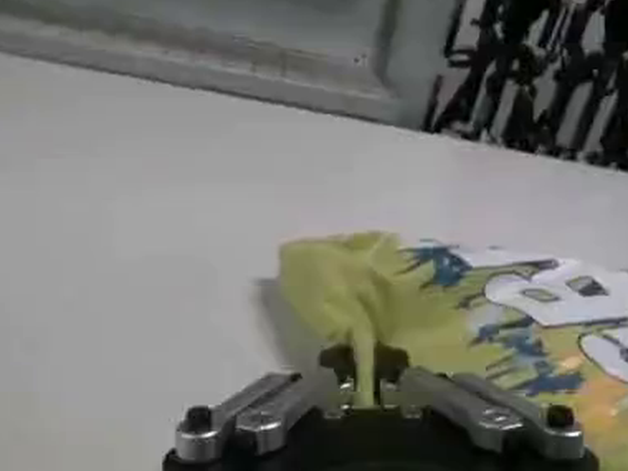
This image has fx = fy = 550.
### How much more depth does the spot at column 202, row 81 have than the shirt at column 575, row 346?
76 cm.

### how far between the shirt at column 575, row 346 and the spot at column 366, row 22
124 cm.

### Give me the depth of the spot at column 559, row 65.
120 cm.

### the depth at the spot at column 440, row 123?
139 cm.

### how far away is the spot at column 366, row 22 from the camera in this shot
134 cm.

